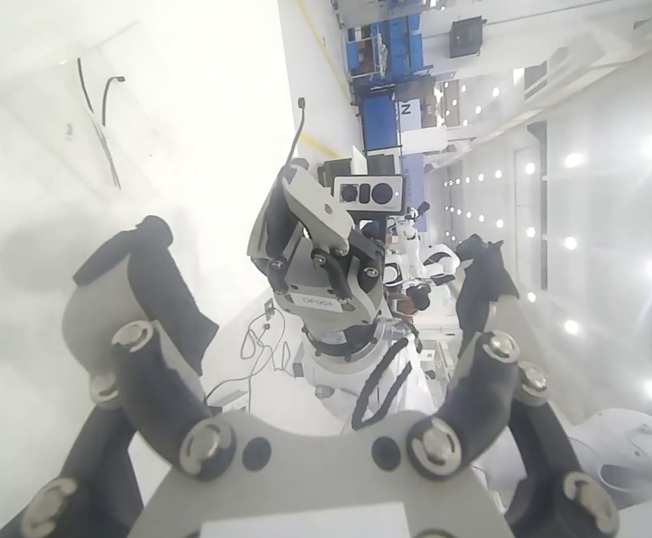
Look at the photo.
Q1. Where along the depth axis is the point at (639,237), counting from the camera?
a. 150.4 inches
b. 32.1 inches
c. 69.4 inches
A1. a

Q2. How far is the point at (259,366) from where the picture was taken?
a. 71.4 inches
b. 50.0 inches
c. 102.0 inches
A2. a

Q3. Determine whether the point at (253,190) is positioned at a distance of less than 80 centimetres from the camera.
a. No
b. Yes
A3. b

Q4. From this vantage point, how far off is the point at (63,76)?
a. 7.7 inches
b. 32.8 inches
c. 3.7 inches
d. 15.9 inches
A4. a

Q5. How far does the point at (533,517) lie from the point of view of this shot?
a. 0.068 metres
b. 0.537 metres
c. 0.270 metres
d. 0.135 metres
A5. a

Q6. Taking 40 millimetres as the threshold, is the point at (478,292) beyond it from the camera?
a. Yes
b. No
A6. a

